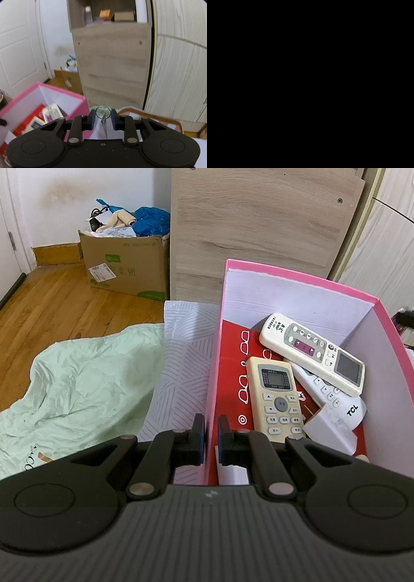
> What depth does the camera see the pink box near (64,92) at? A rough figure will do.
21 cm.
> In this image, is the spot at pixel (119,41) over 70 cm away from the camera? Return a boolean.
False
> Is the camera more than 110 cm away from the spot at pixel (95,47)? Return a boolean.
False
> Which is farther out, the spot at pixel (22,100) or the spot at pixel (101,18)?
The spot at pixel (101,18).
